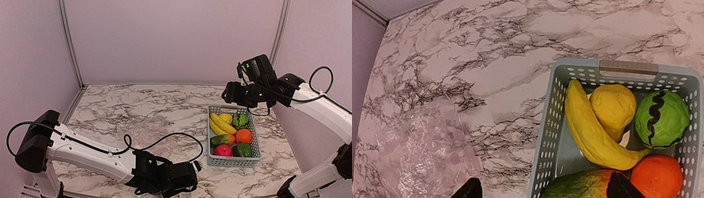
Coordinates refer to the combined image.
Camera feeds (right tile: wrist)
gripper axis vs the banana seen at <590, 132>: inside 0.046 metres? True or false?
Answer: false
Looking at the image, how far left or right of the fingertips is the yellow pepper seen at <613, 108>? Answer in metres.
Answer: It comes to 0.094 metres right.
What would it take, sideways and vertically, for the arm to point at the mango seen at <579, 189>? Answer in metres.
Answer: 0.050 metres right and 0.145 metres down should do it.
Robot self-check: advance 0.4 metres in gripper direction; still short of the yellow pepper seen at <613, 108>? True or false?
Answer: false
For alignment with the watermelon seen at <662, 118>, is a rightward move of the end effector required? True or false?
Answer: true
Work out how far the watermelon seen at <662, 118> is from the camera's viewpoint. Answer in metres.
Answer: The depth is 0.222 metres.
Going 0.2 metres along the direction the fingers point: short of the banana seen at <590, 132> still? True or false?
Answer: false
